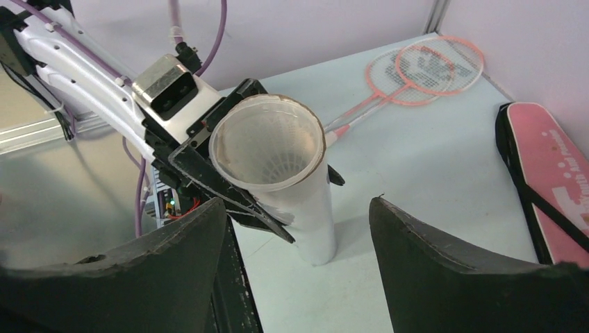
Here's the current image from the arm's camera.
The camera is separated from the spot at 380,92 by 73.2 cm.
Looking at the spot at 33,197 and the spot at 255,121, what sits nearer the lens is the spot at 255,121.
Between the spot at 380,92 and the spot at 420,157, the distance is 19.7 cm.
